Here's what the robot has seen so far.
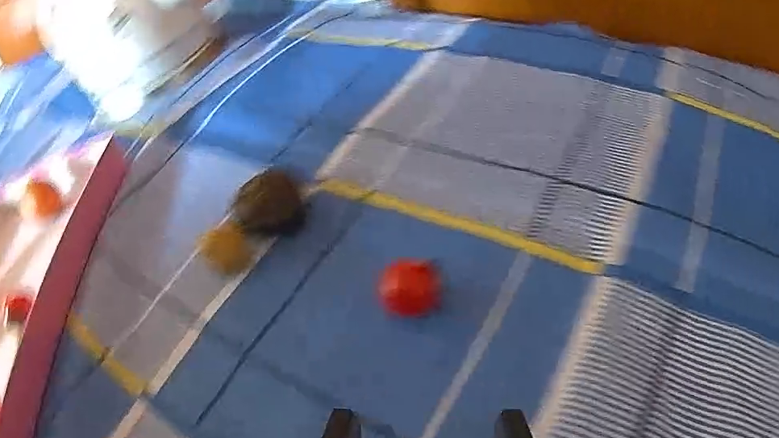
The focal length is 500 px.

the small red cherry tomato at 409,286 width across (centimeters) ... 2.8
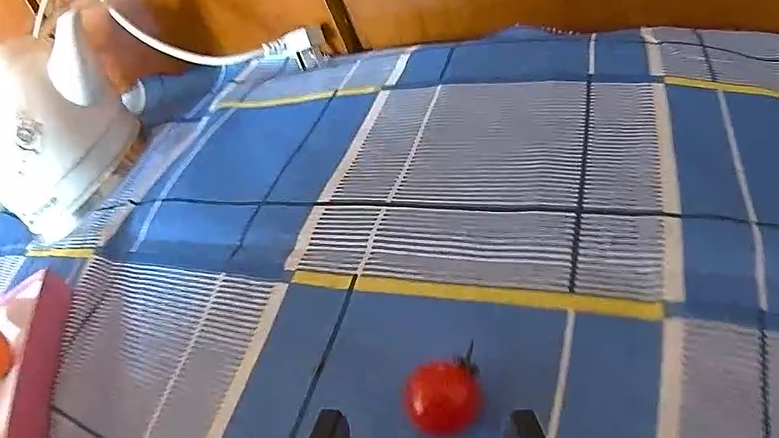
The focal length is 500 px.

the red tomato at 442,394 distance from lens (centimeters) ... 15.7
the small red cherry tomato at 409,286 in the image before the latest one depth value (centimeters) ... 21.1
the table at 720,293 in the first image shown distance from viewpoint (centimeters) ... 20.1
